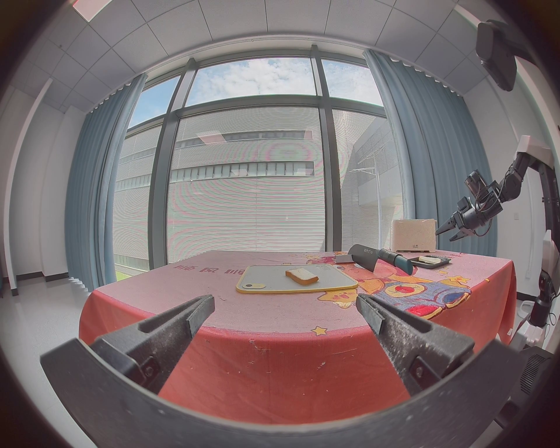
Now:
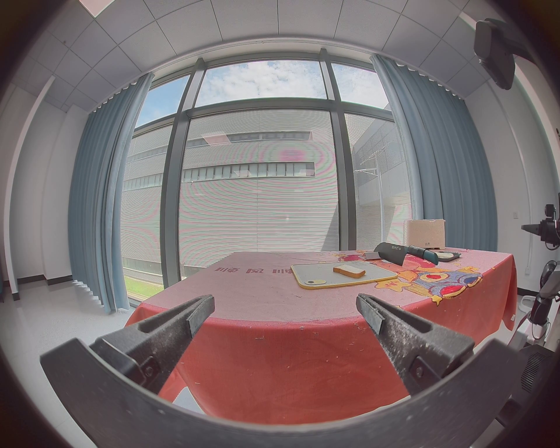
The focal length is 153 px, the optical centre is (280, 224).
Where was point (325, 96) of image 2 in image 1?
[315, 92]
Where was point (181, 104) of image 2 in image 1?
[171, 104]
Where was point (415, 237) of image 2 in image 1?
[402, 238]
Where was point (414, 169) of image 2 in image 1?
[406, 167]
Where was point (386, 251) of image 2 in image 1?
[360, 254]
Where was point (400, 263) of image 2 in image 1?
[371, 269]
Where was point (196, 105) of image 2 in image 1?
[186, 105]
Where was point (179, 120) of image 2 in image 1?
[168, 120]
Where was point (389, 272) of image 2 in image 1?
[350, 280]
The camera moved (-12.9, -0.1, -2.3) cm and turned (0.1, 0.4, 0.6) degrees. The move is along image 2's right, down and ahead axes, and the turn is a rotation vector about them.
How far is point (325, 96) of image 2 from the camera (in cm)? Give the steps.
In image 1: (315, 92)
Lens distortion: too large to triangulate
Depth by eye ≈ 113.2 cm
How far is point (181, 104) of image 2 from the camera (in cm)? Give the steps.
In image 1: (171, 104)
Lens distortion: too large to triangulate
Depth by eye ≈ 107.8 cm
